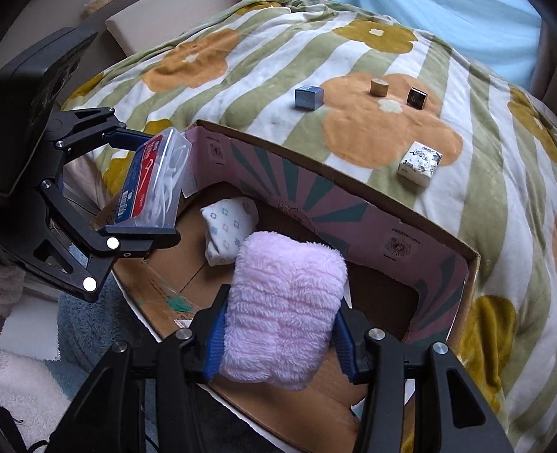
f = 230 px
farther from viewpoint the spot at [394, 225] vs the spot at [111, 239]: The spot at [394, 225]
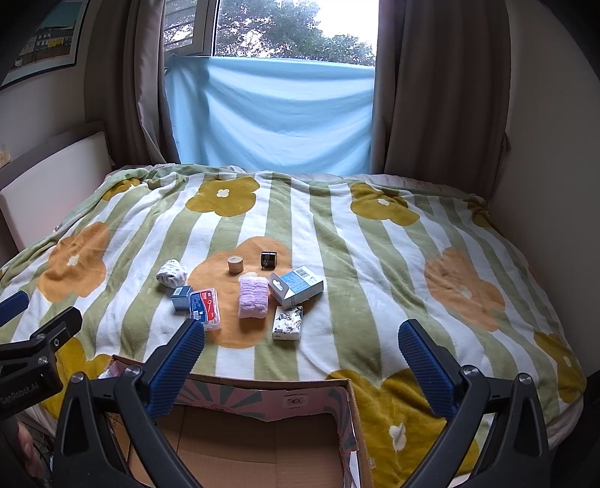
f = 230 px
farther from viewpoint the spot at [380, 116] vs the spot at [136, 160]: The spot at [136, 160]
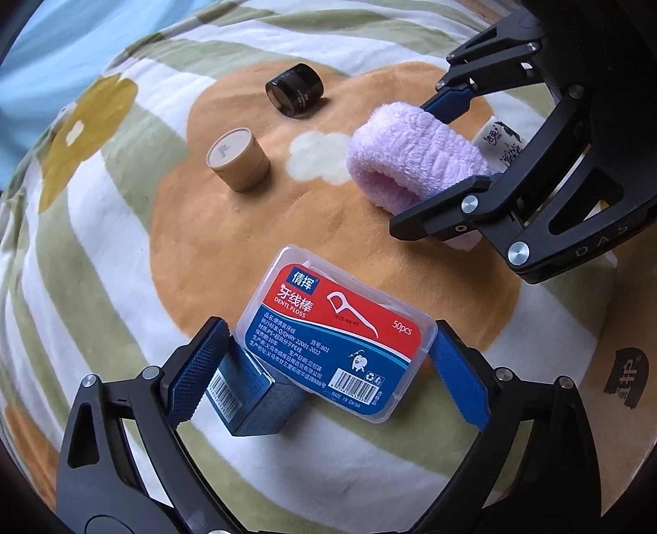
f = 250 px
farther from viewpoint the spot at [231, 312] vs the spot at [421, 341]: The spot at [231, 312]
